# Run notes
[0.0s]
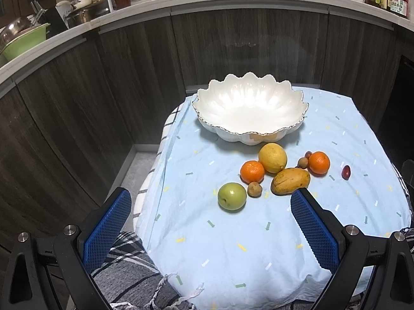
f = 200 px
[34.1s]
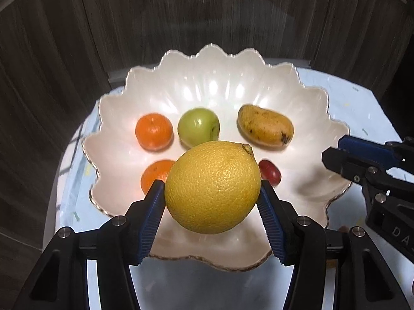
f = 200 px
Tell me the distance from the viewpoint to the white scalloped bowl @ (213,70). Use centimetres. about 28.1 cm
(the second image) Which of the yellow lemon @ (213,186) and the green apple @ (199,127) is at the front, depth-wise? the yellow lemon
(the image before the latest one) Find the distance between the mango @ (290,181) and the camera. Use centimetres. about 31.9 cm
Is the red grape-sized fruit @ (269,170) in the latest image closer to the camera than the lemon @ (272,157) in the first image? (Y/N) Y
